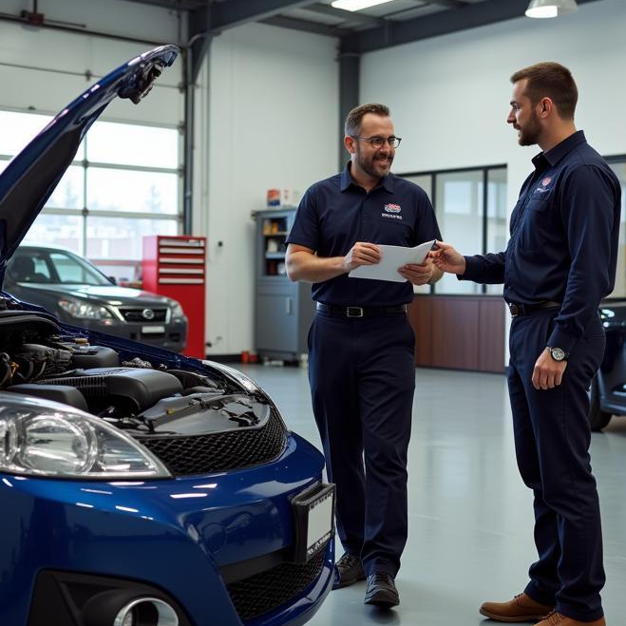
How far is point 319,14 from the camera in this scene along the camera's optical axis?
14.0 metres

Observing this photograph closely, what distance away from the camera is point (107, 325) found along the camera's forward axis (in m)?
9.60

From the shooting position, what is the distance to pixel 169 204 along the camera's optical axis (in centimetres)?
1351

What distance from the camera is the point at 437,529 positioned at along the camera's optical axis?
14.1ft

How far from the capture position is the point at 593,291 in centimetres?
280

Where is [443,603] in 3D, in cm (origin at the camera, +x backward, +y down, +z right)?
(-331, 91, 41)

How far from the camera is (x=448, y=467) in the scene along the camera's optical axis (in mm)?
5781

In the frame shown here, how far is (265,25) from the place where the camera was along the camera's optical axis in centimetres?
1411

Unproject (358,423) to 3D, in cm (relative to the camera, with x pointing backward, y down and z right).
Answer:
(-350, 36, 15)

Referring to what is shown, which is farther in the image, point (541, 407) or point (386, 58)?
point (386, 58)

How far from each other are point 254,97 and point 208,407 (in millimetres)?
11892

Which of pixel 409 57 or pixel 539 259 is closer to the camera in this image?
pixel 539 259

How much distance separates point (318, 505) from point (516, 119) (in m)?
1.33

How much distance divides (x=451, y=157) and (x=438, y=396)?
14.6 feet

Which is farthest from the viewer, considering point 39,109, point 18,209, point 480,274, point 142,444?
point 39,109

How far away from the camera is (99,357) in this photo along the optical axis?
278 cm

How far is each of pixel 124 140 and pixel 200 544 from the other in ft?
37.8

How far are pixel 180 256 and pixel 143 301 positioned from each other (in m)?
2.92

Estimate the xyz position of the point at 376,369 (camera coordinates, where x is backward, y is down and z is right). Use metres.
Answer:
(-3.37, 0.18, 0.20)

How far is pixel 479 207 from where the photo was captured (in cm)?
1320

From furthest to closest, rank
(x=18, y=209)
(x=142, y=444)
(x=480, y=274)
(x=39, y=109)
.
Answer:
(x=39, y=109) > (x=480, y=274) > (x=18, y=209) > (x=142, y=444)

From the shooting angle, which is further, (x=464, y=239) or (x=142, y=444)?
(x=464, y=239)

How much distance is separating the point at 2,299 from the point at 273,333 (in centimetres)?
1084
